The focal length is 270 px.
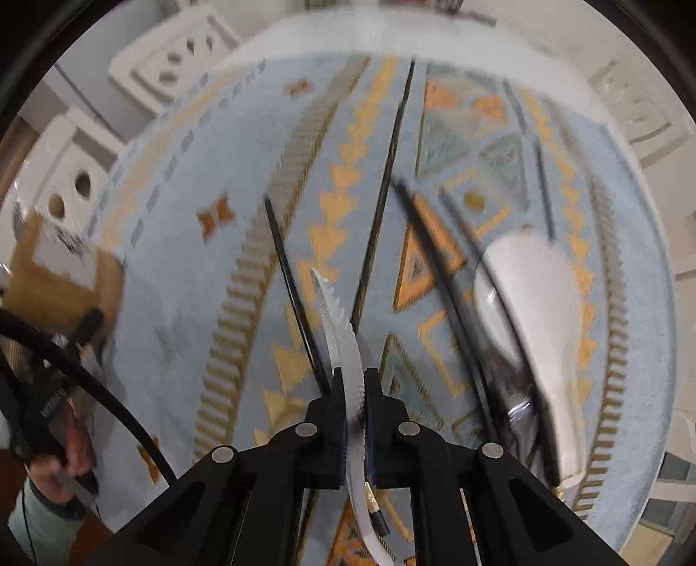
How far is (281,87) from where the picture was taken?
0.795 feet

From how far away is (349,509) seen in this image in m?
0.13

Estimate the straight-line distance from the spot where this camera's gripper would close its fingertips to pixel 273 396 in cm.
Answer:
5.4

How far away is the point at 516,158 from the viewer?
17.2 cm

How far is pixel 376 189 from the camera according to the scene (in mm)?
178

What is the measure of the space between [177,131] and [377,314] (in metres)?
0.35

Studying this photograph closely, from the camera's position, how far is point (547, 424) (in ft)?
0.37

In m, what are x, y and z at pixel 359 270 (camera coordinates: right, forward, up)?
(0.006, 0.165, 0.024)

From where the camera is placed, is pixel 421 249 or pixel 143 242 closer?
pixel 421 249

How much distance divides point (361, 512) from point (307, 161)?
0.24 metres

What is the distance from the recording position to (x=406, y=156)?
0.18m

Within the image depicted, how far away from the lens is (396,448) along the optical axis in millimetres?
74

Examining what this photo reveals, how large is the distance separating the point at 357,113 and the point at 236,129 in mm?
127

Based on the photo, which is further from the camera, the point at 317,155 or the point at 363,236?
the point at 317,155

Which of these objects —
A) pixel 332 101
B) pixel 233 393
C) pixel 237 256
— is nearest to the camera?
pixel 233 393

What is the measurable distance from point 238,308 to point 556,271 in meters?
0.20

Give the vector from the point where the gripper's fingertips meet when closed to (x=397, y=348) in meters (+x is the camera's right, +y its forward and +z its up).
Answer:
(0.026, 0.022, 0.014)

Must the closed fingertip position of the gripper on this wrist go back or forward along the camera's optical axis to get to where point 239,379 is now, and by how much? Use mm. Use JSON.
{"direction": "forward", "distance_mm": 27}

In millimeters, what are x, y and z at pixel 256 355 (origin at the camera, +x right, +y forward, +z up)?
(-58, 158, -29)

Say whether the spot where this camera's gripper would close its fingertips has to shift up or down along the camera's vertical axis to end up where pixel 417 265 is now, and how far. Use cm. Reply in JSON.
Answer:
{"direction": "up", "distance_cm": 6.3}

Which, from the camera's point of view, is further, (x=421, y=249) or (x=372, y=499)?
(x=421, y=249)

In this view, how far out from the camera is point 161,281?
0.18 metres

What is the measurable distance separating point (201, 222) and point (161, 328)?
0.09 meters

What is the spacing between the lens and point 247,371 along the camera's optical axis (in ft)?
0.51

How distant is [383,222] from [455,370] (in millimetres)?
104

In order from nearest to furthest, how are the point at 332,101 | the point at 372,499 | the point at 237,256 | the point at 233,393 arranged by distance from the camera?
the point at 372,499 → the point at 233,393 → the point at 237,256 → the point at 332,101

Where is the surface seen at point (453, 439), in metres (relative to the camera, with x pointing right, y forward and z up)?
(0.060, 0.134, -0.076)
